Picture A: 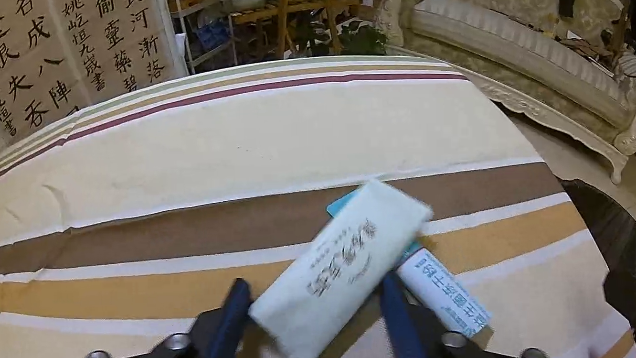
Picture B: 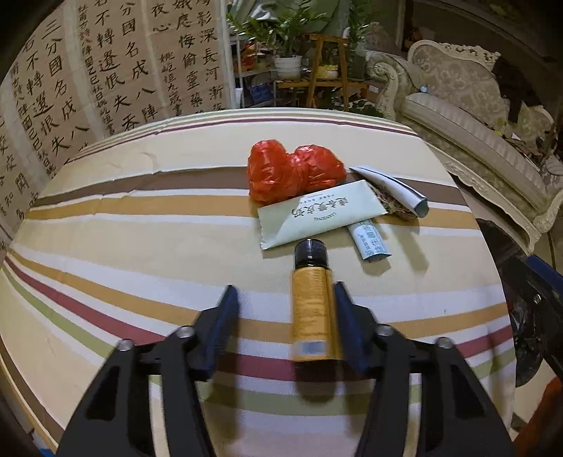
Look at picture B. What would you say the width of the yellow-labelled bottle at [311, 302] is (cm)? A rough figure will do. Close to 2 cm.
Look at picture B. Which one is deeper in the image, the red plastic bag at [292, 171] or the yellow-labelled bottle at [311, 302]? Farther: the red plastic bag
